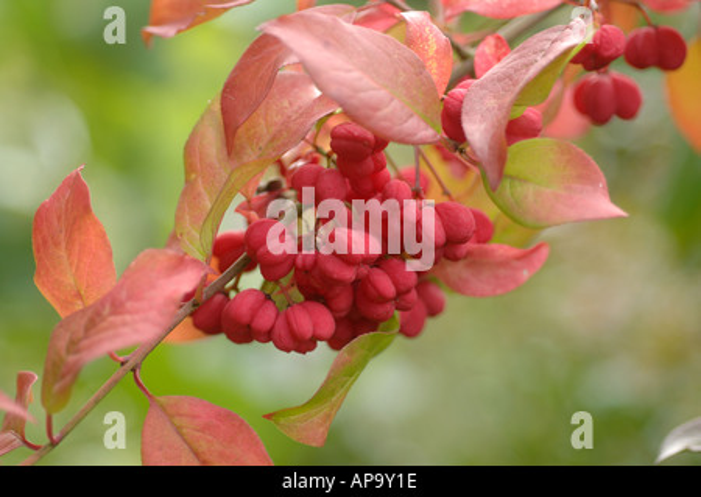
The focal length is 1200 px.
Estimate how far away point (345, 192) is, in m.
0.241
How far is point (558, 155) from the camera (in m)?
0.228
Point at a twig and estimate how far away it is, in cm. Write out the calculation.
Pixel: (137, 359)
Endpoints: (21, 465), (246, 256)
Size in pixels = sqrt((246 - 21)^2 + (465 - 256)^2) = 307 px
Actual size ≈ 6.1 cm
Distance = focal length * actual size / size in pixels = 1200 * 6.1 / 307 = 23.8 cm
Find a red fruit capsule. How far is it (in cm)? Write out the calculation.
Pixel: (670, 49)
Endpoints: (667, 27), (673, 69)
Size in pixels = sqrt((673 - 667)^2 + (69 - 27)^2) = 42 px
Actual size ≈ 1.0 cm
Distance = focal length * actual size / size in pixels = 1200 * 1.0 / 42 = 28.6 cm
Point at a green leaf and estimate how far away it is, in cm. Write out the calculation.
Pixel: (552, 186)
Endpoints: (486, 187), (625, 214)
Size in pixels = sqrt((625 - 486)^2 + (214 - 187)^2) = 142 px
Actual size ≈ 2.7 cm
Distance = focal length * actual size / size in pixels = 1200 * 2.7 / 142 = 22.8 cm
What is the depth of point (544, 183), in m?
0.228
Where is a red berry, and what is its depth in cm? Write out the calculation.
Pixel: (602, 49)
Endpoints: (581, 64), (622, 31)
Size in pixels = sqrt((622 - 581)^2 + (64 - 31)^2) = 53 px
Actual size ≈ 1.1 cm
Distance = focal length * actual size / size in pixels = 1200 * 1.1 / 53 = 24.9 cm
